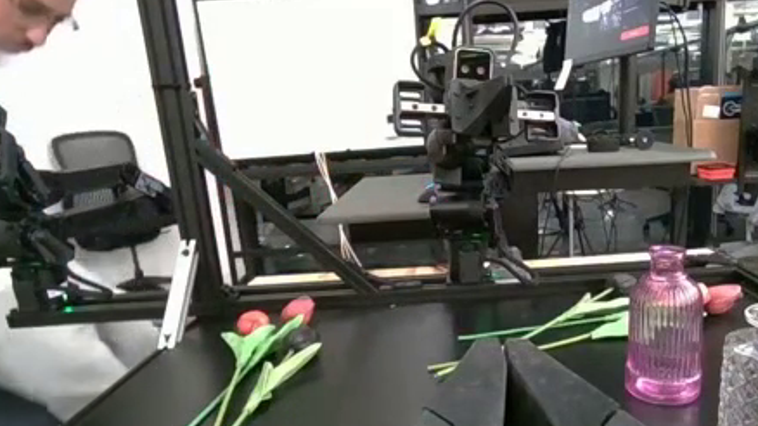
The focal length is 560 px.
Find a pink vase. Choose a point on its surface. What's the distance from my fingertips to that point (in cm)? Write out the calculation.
Where the fingertips would meet: pixel (513, 361), depth ≈ 10.9 cm
Pink vase: pixel (665, 298), depth ≈ 45.2 cm
Forward = object depth - fingertip depth = 45.2 - 10.9 = 34.3 cm
Right of the fingertips ≈ 15.6 cm
Down from the fingertips ≈ 0.9 cm
Straight-line distance = sqrt(forward^2 + right^2 + down^2) = sqrt(34.3^2 + 15.6^2 + 0.9^2) = 37.7 cm
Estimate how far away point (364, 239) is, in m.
1.125
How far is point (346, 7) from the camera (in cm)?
310.2
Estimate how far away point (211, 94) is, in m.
3.165
